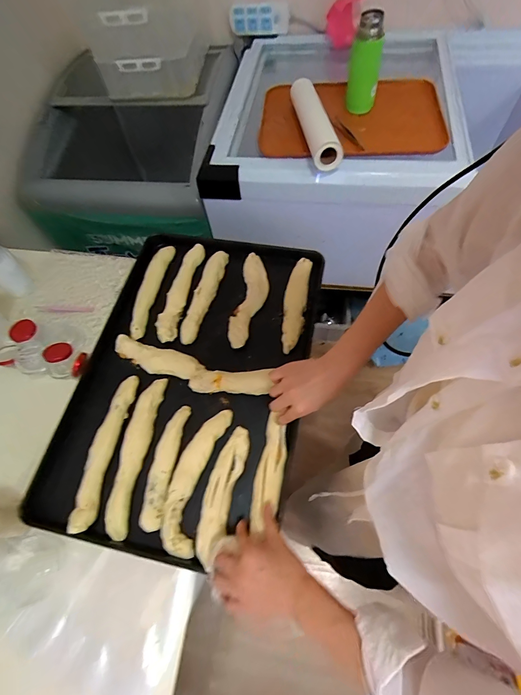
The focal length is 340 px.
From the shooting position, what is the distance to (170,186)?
0.920 meters

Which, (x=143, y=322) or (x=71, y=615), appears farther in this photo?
(x=143, y=322)

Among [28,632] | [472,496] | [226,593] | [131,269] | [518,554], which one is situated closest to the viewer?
[518,554]

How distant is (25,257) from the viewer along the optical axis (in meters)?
0.767

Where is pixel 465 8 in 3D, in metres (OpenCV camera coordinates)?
(0.598, -0.988, 0.980)

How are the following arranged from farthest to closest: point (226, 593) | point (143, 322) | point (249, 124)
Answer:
point (249, 124), point (143, 322), point (226, 593)

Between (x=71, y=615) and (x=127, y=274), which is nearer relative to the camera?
(x=71, y=615)

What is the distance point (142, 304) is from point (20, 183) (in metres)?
0.637

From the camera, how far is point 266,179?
789 mm

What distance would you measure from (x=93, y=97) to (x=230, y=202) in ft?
1.923

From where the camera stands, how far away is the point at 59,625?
0.470 metres

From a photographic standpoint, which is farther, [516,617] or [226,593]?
[226,593]

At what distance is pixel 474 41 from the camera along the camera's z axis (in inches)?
40.91

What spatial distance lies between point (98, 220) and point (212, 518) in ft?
3.000

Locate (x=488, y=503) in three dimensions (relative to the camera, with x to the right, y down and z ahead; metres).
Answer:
(0.120, 0.082, 0.177)

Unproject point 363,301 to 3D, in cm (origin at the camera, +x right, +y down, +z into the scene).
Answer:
(38.1, -17.0, 124.3)

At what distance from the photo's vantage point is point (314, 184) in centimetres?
80.2

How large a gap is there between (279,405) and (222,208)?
1.901ft

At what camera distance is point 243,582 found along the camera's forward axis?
1.315 feet

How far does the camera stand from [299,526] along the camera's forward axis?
679mm

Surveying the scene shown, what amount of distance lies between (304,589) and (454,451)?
27.3 centimetres

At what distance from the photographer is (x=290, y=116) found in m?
0.907

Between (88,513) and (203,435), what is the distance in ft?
0.679
